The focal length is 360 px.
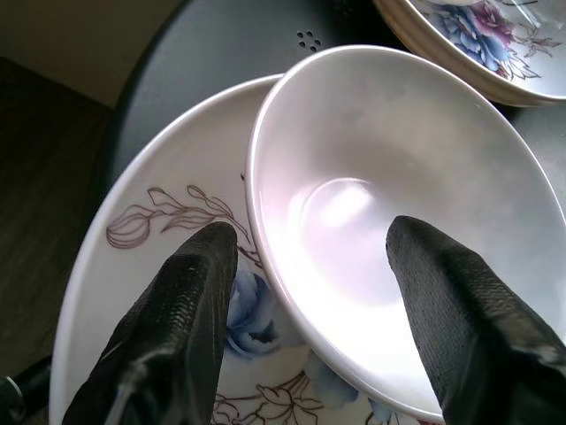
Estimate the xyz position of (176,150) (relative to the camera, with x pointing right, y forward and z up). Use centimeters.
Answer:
(-3.7, 12.4, 2.0)

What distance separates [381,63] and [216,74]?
3.31 inches

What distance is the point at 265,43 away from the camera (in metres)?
0.196

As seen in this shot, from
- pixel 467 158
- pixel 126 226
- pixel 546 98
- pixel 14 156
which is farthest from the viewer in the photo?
pixel 14 156

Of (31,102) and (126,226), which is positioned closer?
(126,226)

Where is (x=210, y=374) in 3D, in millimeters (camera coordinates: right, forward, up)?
(-14, 69, -32)

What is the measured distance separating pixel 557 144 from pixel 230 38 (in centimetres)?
22.9

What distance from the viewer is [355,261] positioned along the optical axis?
150 millimetres

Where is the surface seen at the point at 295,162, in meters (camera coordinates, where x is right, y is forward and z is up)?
(0.005, 0.139, 0.018)

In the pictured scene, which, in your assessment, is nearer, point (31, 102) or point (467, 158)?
point (467, 158)

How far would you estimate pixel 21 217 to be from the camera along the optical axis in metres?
0.785

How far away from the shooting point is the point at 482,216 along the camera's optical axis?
15.7 centimetres

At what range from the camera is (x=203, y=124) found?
0.418ft

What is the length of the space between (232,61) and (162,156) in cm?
8.8

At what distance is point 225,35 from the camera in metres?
0.189

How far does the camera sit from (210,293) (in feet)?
0.233

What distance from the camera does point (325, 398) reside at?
0.134m

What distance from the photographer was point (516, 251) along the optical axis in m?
0.149

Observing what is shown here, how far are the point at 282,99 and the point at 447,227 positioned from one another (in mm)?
100

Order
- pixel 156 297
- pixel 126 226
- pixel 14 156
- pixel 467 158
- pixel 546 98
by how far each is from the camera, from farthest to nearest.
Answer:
pixel 14 156 > pixel 546 98 > pixel 467 158 > pixel 126 226 > pixel 156 297

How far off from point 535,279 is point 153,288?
0.149m

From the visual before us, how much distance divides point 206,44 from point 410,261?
152mm

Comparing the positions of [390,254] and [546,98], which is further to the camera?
[546,98]
